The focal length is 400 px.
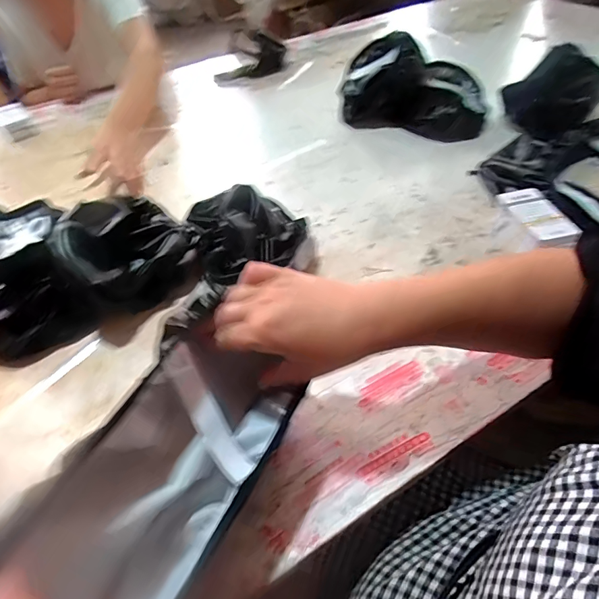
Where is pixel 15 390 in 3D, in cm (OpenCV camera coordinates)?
(-32.4, 10.4, 46.2)

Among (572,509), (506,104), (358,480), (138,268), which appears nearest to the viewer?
(572,509)

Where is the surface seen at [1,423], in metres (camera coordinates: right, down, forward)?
(-0.322, 0.134, 0.436)

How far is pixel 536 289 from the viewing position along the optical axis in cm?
33.8

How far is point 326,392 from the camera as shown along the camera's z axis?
43.8cm

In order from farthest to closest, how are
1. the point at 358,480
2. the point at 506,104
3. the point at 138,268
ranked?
the point at 506,104, the point at 138,268, the point at 358,480

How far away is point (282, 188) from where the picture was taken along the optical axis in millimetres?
725

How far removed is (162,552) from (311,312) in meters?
0.22

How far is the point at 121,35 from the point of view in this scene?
3.128ft

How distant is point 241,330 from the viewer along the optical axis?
0.32 metres

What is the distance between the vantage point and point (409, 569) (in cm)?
35.1

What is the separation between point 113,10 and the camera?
934 mm

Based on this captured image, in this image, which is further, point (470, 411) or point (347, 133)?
point (347, 133)

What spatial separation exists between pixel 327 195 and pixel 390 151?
235mm

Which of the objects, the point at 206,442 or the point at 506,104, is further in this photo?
the point at 506,104

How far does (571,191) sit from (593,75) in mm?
253

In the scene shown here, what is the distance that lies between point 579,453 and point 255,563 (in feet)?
0.85

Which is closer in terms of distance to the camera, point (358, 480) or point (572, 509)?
point (572, 509)

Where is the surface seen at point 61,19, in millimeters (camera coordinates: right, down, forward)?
(-578, -682, 984)

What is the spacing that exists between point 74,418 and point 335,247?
1.312 feet

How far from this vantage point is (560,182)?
2.078 ft

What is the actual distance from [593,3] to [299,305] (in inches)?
69.51

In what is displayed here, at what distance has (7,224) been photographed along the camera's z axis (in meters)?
0.57
